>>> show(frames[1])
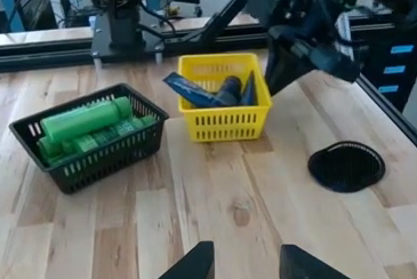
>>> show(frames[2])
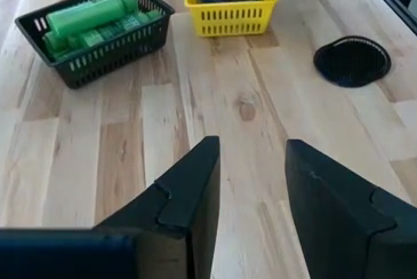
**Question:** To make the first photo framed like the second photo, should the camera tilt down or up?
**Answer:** down

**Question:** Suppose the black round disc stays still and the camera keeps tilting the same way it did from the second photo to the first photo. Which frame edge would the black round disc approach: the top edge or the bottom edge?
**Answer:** the bottom edge

